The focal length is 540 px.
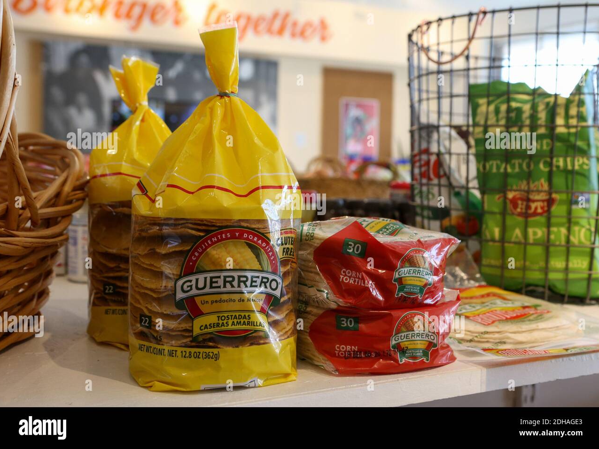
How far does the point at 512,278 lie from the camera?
905mm

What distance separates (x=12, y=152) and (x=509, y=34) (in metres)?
0.77

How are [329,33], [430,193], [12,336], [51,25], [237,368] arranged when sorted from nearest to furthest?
1. [237,368]
2. [12,336]
3. [430,193]
4. [51,25]
5. [329,33]

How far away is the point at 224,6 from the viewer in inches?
187

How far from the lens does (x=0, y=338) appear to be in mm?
645

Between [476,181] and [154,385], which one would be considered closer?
[154,385]

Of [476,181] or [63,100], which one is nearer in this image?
[476,181]

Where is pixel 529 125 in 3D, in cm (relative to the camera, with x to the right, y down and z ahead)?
(36, -16, 85)

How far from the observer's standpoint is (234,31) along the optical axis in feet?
1.88

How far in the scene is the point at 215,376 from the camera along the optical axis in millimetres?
525

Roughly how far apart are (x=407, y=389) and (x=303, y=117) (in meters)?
5.25

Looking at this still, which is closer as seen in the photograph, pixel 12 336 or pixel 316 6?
pixel 12 336

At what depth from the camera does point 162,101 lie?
5.00 meters

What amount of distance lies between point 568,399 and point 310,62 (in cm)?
506

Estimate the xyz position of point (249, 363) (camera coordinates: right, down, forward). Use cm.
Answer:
(-5, 14, 53)

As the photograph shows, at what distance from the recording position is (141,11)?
14.9 ft

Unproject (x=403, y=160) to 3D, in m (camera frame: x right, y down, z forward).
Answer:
(0.74, -0.46, 3.84)

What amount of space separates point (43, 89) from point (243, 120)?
4746 millimetres

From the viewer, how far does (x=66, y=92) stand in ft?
15.5

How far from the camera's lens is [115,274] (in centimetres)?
66

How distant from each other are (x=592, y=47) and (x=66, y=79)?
4507mm

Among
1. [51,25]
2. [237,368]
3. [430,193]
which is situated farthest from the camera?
[51,25]

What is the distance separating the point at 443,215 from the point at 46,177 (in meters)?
0.66
